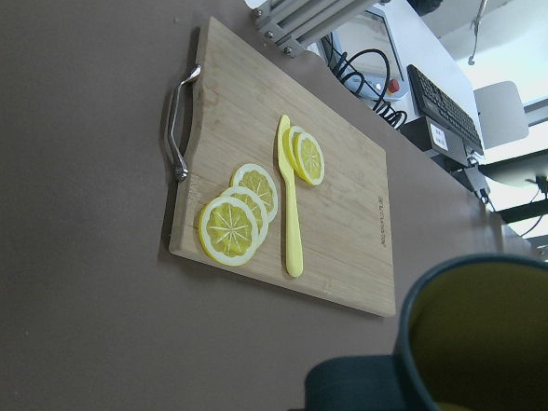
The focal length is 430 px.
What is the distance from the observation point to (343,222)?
50.1cm

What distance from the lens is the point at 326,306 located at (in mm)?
466

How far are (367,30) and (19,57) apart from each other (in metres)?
0.817

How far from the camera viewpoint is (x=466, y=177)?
1.100 m

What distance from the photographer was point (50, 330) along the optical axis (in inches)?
10.35

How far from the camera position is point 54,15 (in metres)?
0.316

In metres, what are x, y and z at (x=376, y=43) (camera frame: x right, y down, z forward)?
(0.231, -0.367, 0.972)

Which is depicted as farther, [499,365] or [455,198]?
[455,198]

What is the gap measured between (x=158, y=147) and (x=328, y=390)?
0.908ft

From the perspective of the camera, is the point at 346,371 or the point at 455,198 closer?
the point at 346,371

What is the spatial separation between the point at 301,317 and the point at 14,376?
10.05 inches

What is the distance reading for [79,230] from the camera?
0.952ft

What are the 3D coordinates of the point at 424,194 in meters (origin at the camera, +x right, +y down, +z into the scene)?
(0.259, -0.019, 0.742)

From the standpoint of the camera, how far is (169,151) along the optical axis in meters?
0.362

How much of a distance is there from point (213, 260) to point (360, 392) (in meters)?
0.238

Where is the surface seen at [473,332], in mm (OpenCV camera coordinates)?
(72, 46, 154)

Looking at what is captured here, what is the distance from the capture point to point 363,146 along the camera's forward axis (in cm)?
58.4

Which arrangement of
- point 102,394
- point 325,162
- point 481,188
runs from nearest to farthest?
point 102,394 → point 325,162 → point 481,188

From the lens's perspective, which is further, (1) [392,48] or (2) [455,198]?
(1) [392,48]

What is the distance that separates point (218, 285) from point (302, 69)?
0.307m

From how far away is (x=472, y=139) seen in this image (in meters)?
1.314

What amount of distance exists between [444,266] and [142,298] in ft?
0.760

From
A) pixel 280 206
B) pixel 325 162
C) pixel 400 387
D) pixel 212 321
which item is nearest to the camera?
pixel 400 387
